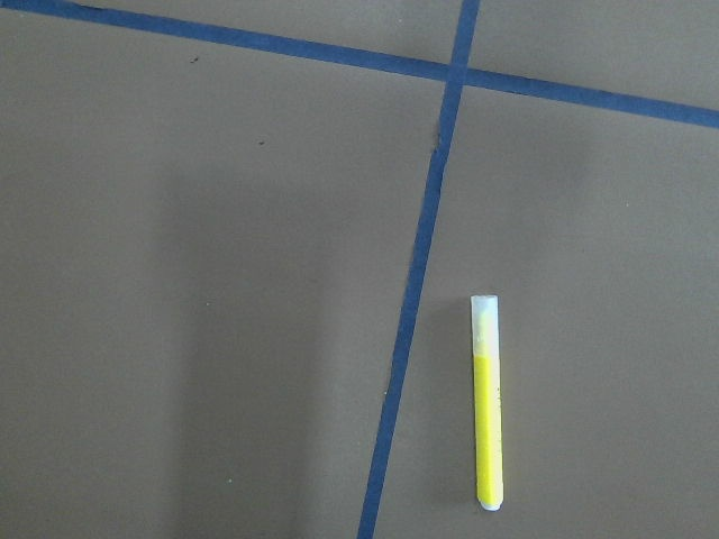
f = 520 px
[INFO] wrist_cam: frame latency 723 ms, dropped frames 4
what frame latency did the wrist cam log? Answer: The logged frame latency was 723 ms.
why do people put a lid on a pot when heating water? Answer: It keeps the heat in, so the water boils sooner.
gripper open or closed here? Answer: Can't tell, no gripper in view
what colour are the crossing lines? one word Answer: Blue
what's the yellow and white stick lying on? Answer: A flat grey surface with lines
How far does the point at x=190, y=505 lie from the point of view of this shot? Answer: About 34.1cm.
How far away does the point at x=560, y=112 sit from the point where this was shot? Answer: About 31.1cm.
